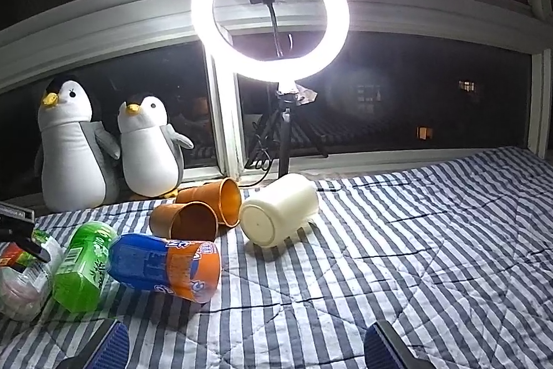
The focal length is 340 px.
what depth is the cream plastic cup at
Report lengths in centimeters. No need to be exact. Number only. 43
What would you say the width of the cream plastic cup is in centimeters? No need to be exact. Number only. 8
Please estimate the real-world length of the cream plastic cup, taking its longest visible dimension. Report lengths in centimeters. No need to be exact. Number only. 12
